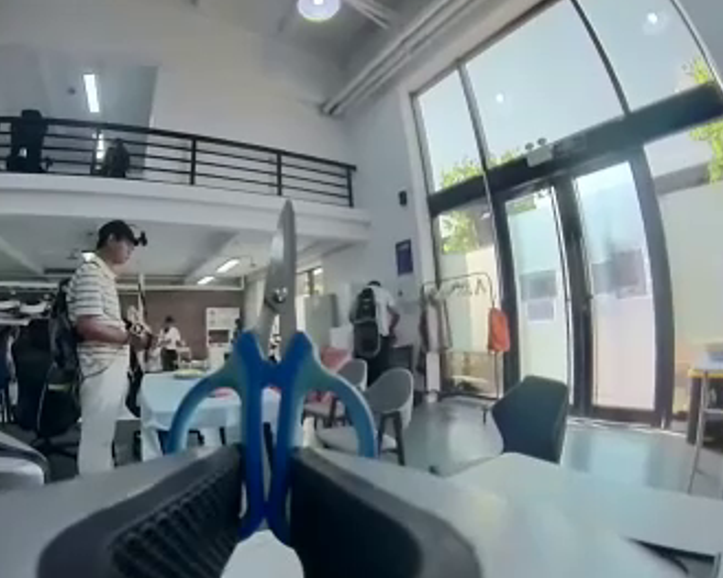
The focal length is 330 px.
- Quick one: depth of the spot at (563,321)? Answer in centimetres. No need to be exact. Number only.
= 339
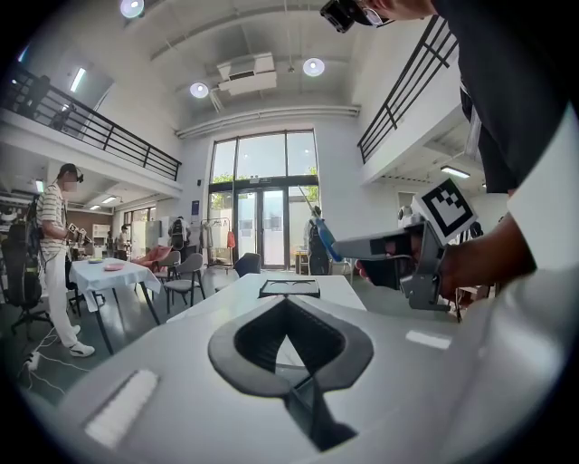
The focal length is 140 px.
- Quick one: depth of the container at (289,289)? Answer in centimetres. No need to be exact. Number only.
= 56
